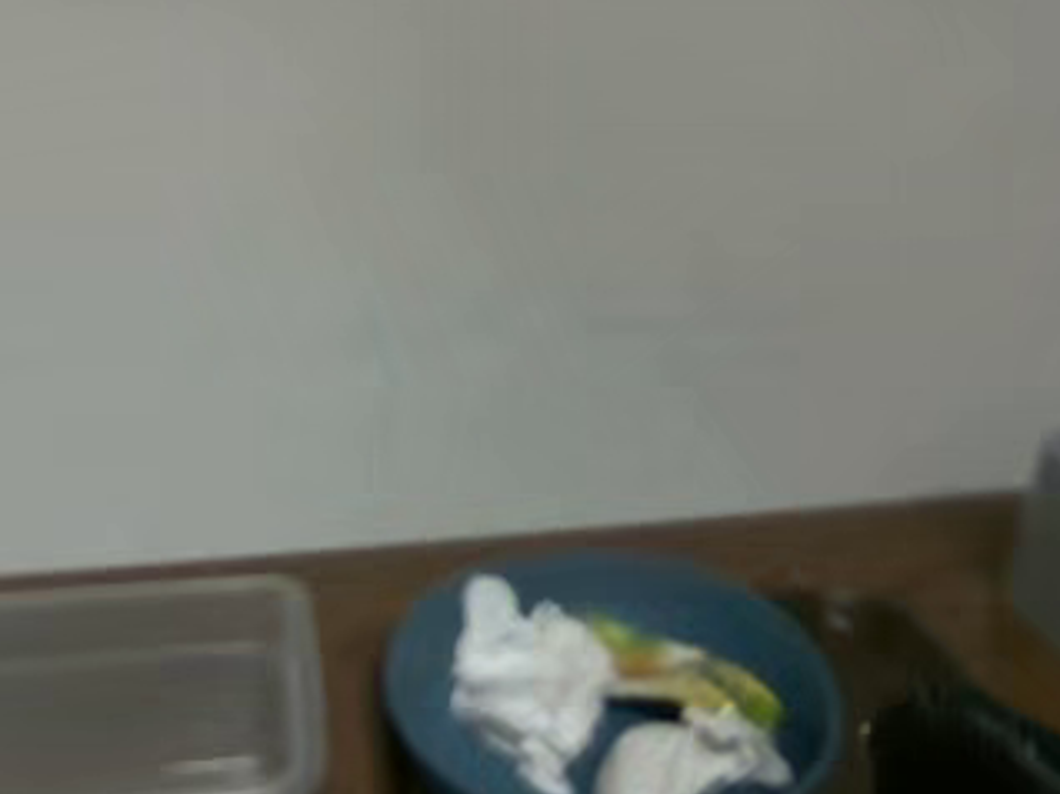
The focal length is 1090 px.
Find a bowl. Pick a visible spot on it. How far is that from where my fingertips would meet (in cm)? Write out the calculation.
Where the fingertips would meet: pixel (369, 732), depth ≈ 9.5 cm
Bowl: pixel (658, 595), depth ≈ 57.0 cm
Forward = object depth − fingertip depth = 57.0 − 9.5 = 47.5 cm
Right of the fingertips ≈ 14.7 cm
Down from the fingertips ≈ 9.6 cm
Straight-line distance = √(forward² + right² + down²) = √(47.5² + 14.7² + 9.6²) = 50.6 cm
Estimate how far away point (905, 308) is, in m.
0.68
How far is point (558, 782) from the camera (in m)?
0.48
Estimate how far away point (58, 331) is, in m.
0.62
